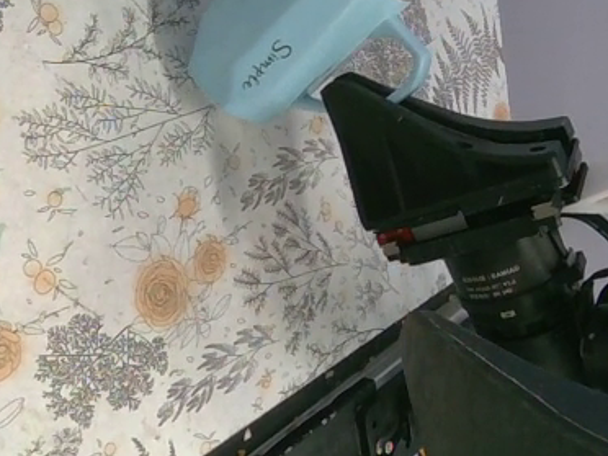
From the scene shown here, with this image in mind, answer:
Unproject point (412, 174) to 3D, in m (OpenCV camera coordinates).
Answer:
(0.054, -0.027, 0.367)

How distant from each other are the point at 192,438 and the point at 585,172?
0.261 m

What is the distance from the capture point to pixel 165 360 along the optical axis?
0.403 m

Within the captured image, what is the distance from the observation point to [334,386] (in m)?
0.534

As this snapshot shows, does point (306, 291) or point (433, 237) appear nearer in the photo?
point (433, 237)

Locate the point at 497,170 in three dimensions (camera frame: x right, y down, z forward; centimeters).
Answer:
(9.0, -2.7, 34.5)

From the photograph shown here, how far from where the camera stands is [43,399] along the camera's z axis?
34.0 cm

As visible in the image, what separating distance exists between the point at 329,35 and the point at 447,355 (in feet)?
0.859

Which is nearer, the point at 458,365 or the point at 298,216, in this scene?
the point at 458,365

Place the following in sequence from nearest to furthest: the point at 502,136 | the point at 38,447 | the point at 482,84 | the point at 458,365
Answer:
1. the point at 458,365
2. the point at 38,447
3. the point at 502,136
4. the point at 482,84

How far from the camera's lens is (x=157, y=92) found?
1.295 feet

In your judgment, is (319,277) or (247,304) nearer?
(247,304)

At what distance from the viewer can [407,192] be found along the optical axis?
0.370 meters

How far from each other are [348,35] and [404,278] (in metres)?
0.290

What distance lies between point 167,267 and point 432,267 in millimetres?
306

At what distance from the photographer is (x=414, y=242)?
37.4 cm

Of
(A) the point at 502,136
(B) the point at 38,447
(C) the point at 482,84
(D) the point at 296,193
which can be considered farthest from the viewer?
(C) the point at 482,84

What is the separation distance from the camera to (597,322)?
0.360 metres

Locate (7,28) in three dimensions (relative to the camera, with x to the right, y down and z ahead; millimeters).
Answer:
(-142, -96, 322)

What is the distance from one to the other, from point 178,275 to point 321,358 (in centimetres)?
15.3

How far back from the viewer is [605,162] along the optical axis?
1.149ft

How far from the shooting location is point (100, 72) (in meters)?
0.365

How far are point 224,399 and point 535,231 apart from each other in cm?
21.4
